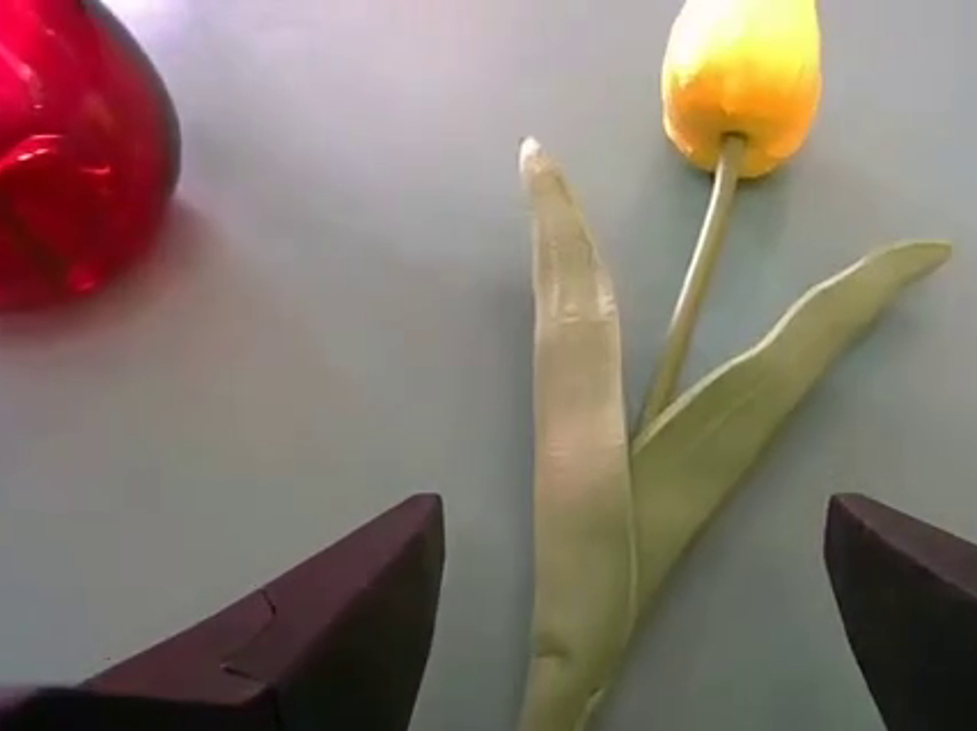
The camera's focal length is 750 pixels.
Operator: Along the approach axis only, how far from the fingertips to the yellow tulip bud @ [741, 58] in cm?
Robot: 6.8cm
Operator: What left-right and up-down translation of the end effector aligns it with the yellow tulip bud @ [741, 58], leaving depth alone in cm?
Robot: 2.1cm right, 6.9cm up
Operator: How much farther forward along the gripper's axis is the red vase @ [14, 111] than the fingertips in cm?
Robot: 3.8cm
Operator: Should the TCP slide left or right to align with the red vase @ [14, 111]?
Robot: left
